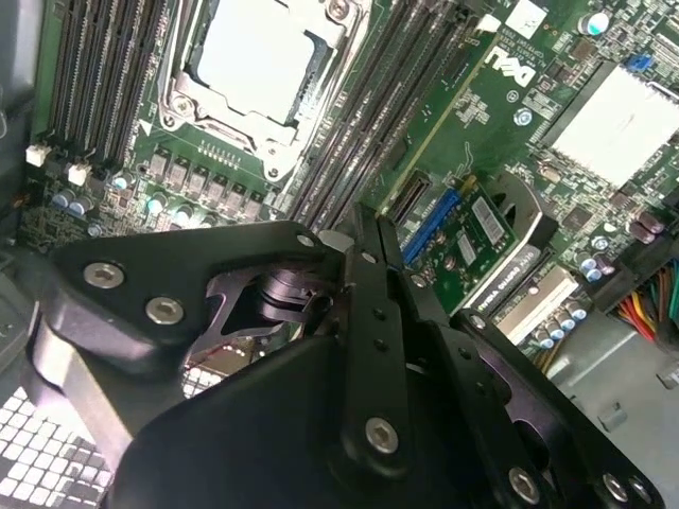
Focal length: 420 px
Q1. Give an estimate of the distance between pixel (549, 280) and pixel (97, 299). [centimeters] Digits only.
A1. 23.3

Q2. Say which is more distant from the camera: pixel (315, 94) or pixel (187, 188).
A2. pixel (187, 188)

Q3. Let me know the depth of pixel (97, 299). [centimeters] Digits only.
A3. 6.8

Q4. Does pixel (98, 89) appear closer to the camera than pixel (142, 241) in this picture?
A4. no

Q5. Let me know the depth of pixel (549, 280). [centimeters] Digits only.
A5. 23.8

